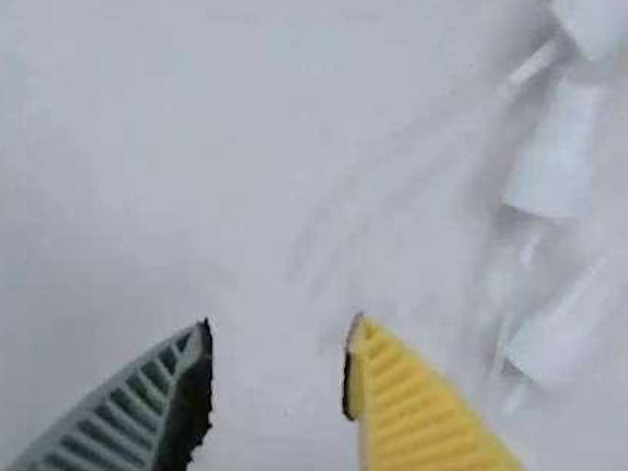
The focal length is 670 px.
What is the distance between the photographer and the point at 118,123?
0.246 m

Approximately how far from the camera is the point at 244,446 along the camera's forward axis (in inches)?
10.57

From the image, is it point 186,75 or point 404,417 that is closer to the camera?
point 404,417

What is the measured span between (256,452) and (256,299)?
0.065 m

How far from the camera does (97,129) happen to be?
9.78 inches

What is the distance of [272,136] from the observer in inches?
9.13

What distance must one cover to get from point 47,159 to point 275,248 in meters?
0.098

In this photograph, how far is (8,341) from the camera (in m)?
0.285

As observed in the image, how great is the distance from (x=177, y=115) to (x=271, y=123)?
0.036m

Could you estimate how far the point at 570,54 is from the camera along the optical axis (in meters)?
0.205

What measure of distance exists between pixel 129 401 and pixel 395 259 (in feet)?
0.466

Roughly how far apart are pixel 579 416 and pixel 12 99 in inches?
9.24

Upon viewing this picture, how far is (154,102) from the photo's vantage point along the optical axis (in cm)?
24.0

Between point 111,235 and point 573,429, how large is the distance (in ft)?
0.591

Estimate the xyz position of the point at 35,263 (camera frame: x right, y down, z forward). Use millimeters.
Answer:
(-115, 12, 271)

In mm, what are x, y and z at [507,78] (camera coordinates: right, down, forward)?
(58, -47, 210)

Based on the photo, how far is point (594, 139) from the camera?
0.209 metres

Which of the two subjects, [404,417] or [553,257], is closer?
[404,417]

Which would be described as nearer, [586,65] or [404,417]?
[404,417]

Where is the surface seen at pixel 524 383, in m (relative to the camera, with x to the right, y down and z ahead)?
(0.071, 0.050, 0.234)

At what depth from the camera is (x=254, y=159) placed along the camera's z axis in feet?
0.772
